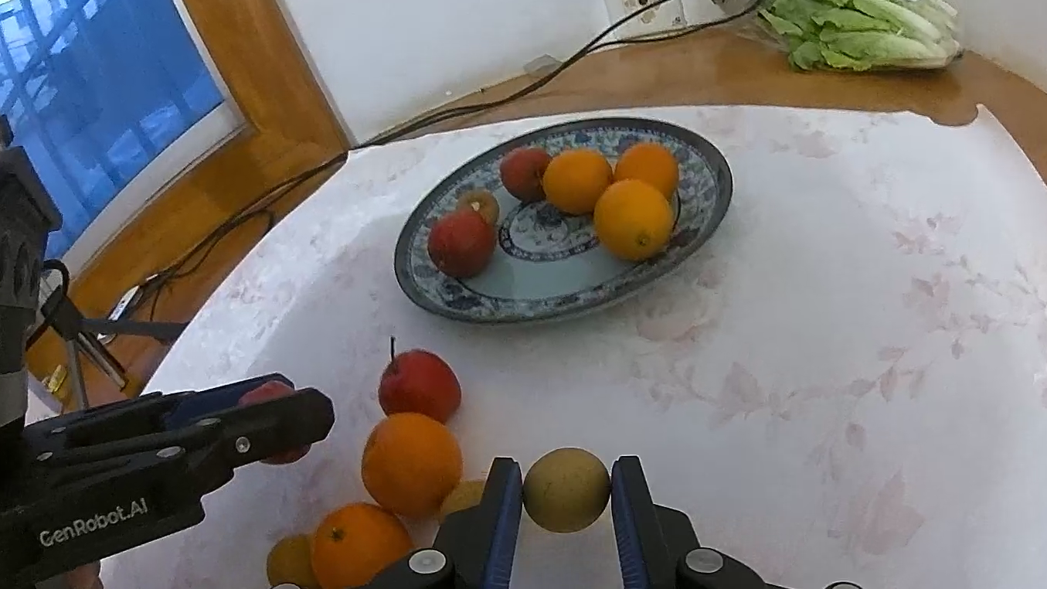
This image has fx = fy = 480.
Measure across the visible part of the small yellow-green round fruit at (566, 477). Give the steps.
Physical size: about 2.3 cm
Opposite edges: (566, 447), (566, 532)
Size in pixels = 532 - 447 = 85 px
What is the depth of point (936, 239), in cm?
16.8
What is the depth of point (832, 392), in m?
0.14
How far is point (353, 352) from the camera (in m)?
0.23
